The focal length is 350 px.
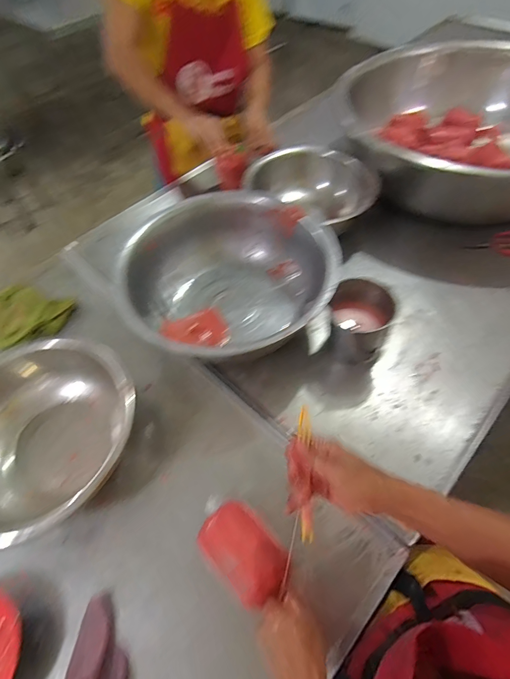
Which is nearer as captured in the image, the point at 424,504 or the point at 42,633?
the point at 424,504

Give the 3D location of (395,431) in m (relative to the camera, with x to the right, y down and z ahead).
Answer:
(0.261, 0.171, 0.651)

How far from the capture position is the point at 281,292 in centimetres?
86.2

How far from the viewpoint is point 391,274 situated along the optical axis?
86.8 cm

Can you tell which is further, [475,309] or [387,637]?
[475,309]

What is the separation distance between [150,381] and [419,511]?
587 mm

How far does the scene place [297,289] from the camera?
827 mm

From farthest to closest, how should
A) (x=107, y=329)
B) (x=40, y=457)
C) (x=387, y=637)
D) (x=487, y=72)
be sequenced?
(x=487, y=72)
(x=107, y=329)
(x=40, y=457)
(x=387, y=637)

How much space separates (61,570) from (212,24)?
131.0 centimetres

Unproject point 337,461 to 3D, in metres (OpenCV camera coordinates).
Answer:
(0.099, 0.148, 0.424)

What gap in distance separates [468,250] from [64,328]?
110.2 centimetres

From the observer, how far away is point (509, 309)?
0.76 metres

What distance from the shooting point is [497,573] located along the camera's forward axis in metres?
0.37

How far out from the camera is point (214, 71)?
1.06 metres

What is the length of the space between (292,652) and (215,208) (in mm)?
771

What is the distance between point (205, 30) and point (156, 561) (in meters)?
1.28

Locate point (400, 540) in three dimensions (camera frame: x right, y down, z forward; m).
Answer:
(0.230, 0.318, 0.555)

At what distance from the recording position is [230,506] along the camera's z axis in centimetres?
55.1

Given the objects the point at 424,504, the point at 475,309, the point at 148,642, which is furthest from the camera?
the point at 475,309

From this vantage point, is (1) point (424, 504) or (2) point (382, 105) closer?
(1) point (424, 504)

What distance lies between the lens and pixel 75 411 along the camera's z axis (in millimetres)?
756

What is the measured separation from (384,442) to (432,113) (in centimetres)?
106.1

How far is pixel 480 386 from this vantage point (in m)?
0.70
